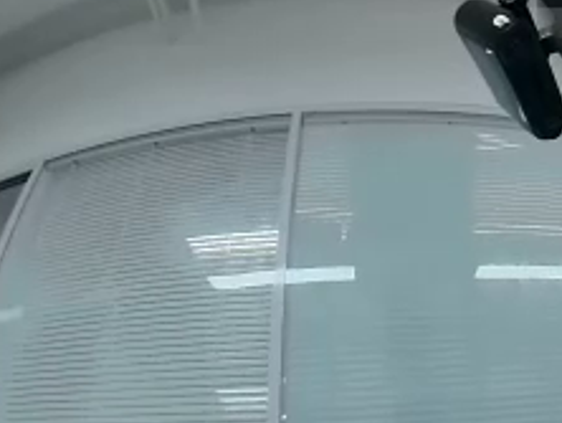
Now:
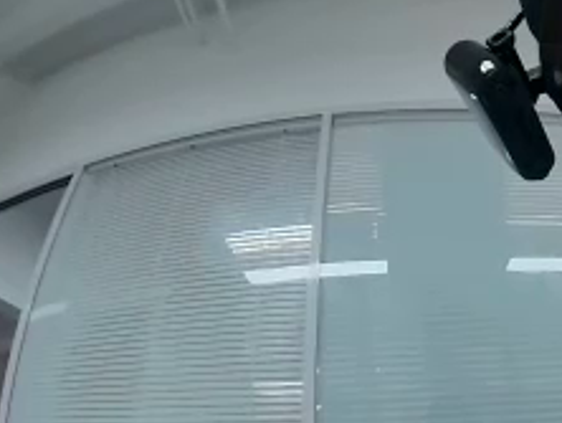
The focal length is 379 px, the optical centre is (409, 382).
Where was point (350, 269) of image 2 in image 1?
[317, 275]
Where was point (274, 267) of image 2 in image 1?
[238, 272]
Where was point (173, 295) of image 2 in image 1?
[132, 297]
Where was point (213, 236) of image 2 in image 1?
[175, 238]
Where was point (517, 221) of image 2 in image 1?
[486, 229]
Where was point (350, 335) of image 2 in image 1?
[316, 340]
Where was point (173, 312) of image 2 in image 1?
[131, 316]
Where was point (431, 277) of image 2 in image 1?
[400, 281]
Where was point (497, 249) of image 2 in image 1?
[466, 256]
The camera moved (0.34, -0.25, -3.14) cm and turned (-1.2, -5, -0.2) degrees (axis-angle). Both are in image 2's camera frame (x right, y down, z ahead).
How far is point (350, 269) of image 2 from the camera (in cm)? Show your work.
Same point in image 1: (317, 275)
Lens distortion: small
With the camera's turn undone = (317, 275) rotated by (1.2, 5, 0.2) degrees = (351, 268)
Parallax in x = 351 - 350 = 1 px, too small to triangulate
Depth by eye ≈ 103.7 cm
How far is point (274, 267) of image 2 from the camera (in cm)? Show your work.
Same point in image 1: (238, 272)
Lens distortion: too large to triangulate
Depth by eye ≈ 104.7 cm
